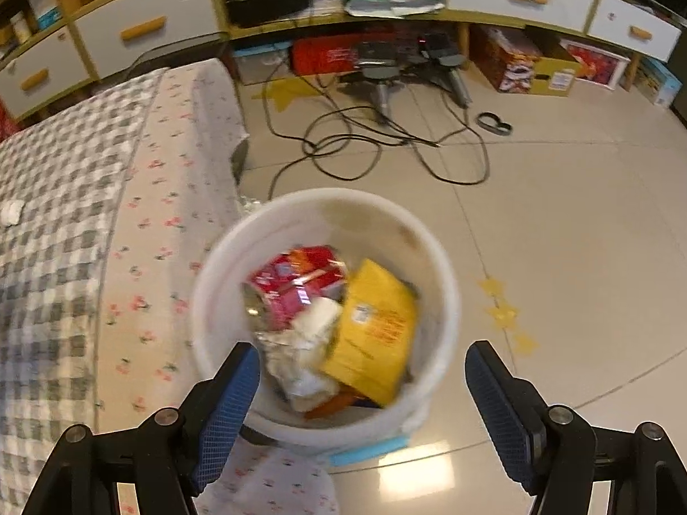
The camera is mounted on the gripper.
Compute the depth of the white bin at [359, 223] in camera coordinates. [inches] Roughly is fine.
It's about 11 in away.
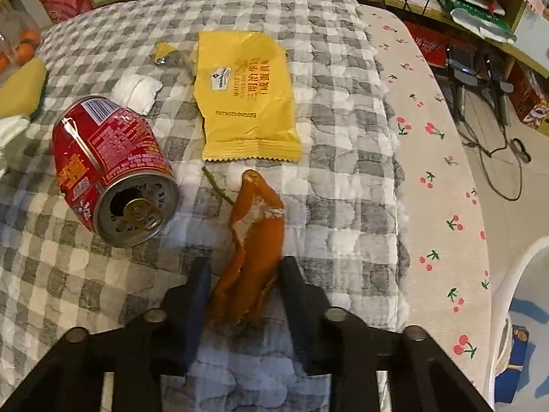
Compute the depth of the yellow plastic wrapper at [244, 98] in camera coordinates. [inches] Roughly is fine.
It's about 6 in away.
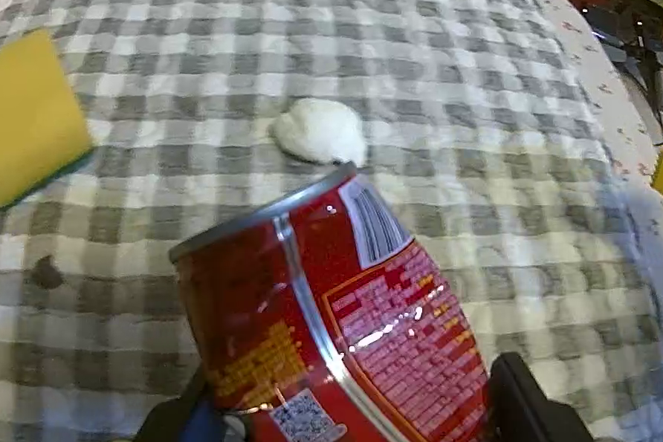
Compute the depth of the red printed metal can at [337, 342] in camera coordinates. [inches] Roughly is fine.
It's about 3 in away.
